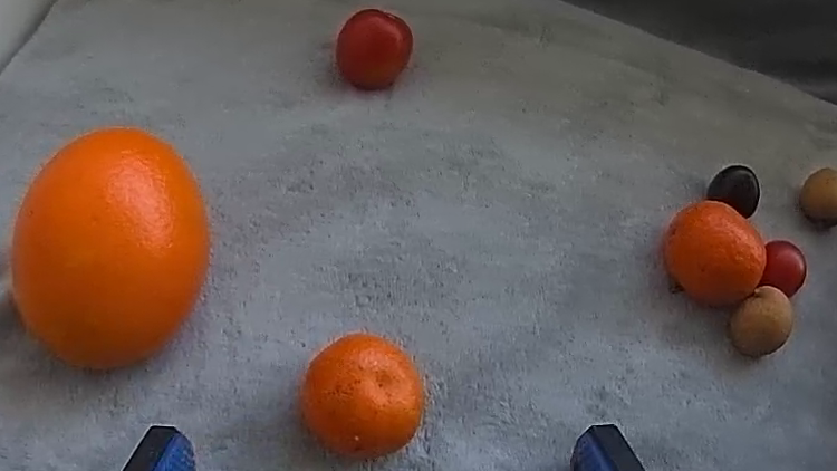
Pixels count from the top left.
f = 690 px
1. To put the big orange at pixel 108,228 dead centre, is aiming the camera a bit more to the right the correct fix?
No
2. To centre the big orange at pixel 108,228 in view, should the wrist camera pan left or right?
Left
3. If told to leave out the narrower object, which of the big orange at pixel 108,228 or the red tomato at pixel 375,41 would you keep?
The big orange
